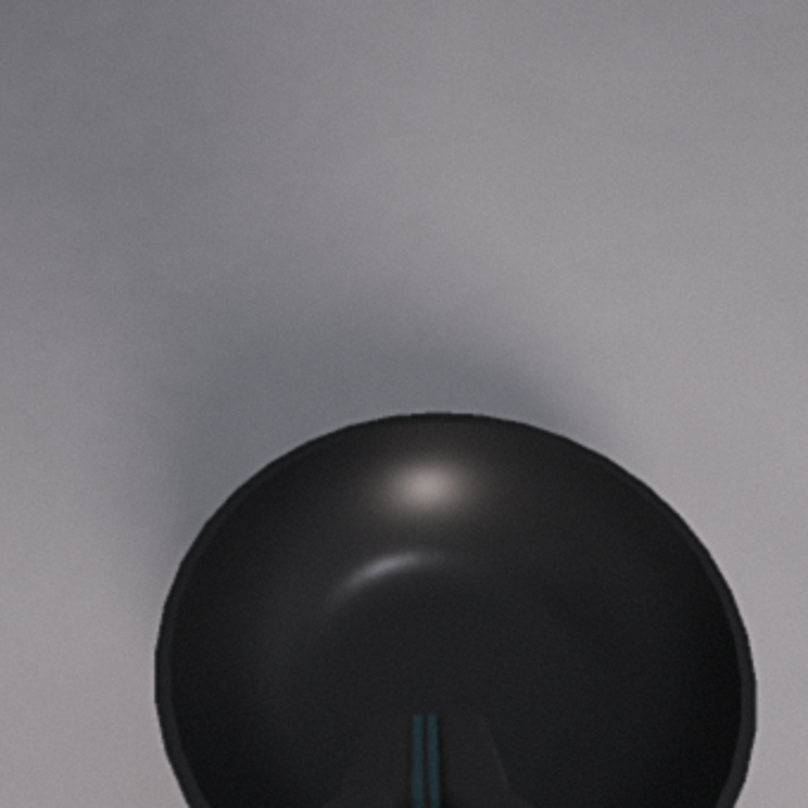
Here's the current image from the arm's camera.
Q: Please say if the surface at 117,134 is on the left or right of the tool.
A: left
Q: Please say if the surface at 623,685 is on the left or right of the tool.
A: right
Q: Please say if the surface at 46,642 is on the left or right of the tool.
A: left
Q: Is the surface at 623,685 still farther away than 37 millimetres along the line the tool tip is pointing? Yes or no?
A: yes
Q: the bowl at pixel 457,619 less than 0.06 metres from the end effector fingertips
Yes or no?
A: no
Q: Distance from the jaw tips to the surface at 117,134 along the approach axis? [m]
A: 0.219
